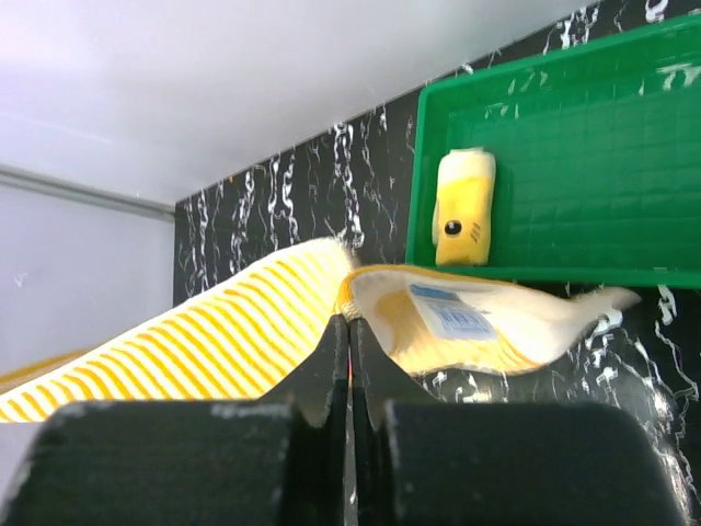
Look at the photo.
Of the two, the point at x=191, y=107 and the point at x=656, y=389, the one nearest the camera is the point at x=656, y=389.
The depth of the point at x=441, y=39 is 53.6 centimeters.
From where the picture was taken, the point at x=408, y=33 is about 52.1 centimeters away.
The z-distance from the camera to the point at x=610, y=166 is 46.0 centimeters.
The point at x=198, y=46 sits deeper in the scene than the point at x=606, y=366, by 7.5 centimeters.
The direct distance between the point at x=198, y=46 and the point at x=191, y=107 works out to 14.1 centimeters.
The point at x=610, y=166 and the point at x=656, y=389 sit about 23.4 centimeters from each other.
